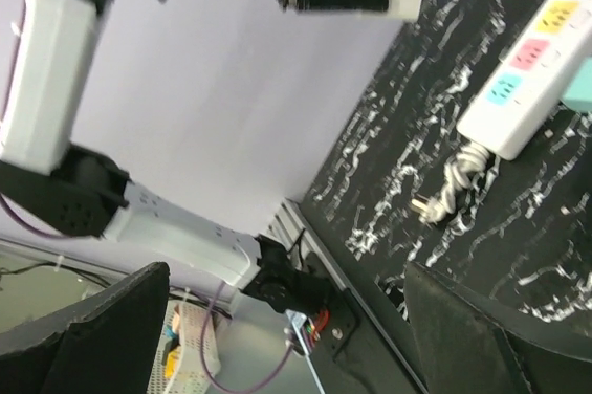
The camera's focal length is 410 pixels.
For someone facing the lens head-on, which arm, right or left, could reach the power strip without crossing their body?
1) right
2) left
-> 2)
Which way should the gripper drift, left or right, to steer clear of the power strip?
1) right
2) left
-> 2)
